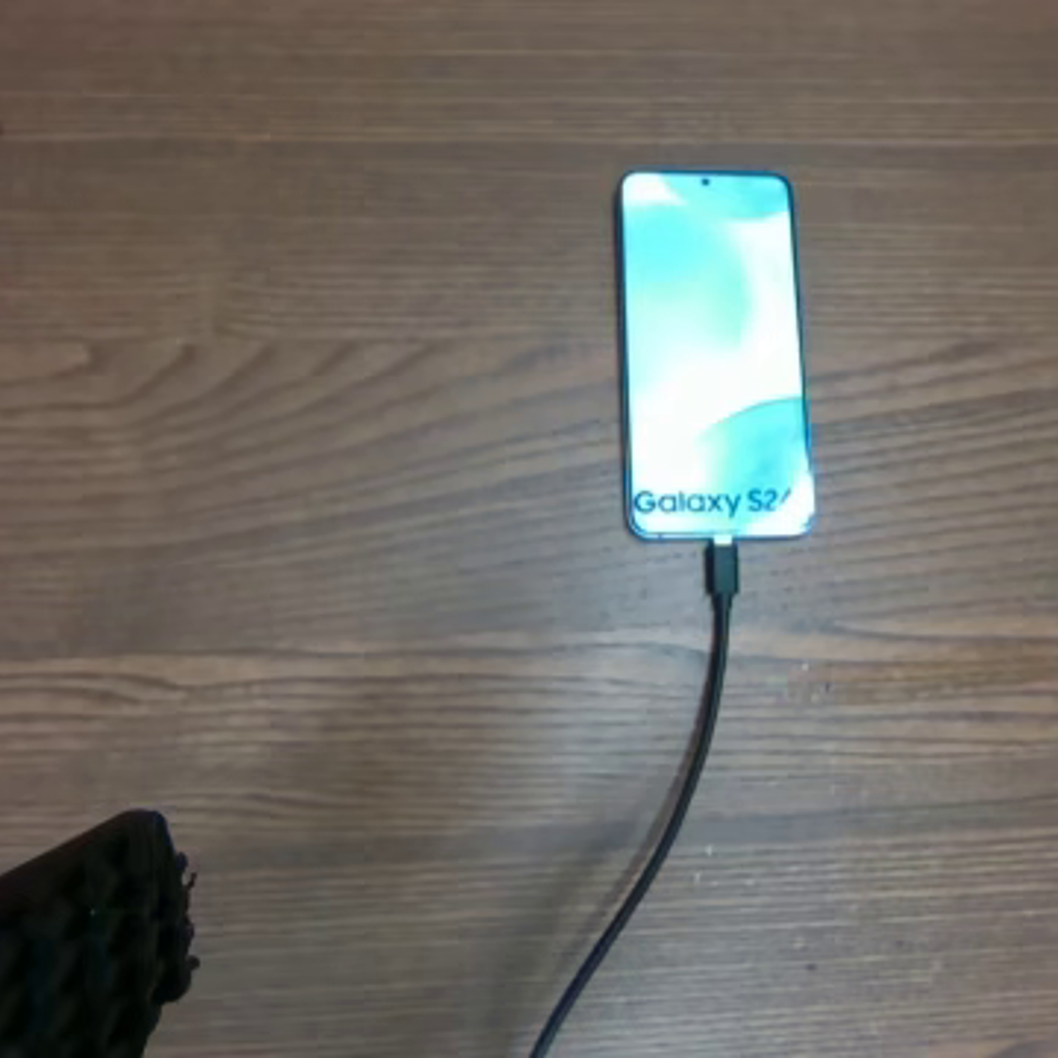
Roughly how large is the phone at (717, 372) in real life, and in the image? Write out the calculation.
Actual span ≈ 15.7 cm
Edge pixels: (711, 175), (722, 536)
Span in pixels = √((722 − 711)² + (536 − 175)²) = 361 px
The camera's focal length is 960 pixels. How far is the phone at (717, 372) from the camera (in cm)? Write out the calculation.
Depth = focal length × actual span ÷ span in pixels = 960 × 15.7 ÷ 361 = 41.8 cm
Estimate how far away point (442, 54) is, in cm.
41.4
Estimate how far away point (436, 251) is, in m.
0.396
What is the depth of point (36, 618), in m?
0.350
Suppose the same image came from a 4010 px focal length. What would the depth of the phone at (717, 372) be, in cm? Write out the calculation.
Depth = focal length × actual span ÷ span in pixels = 4010 × 15.7 ÷ 361 = 174.4 cm
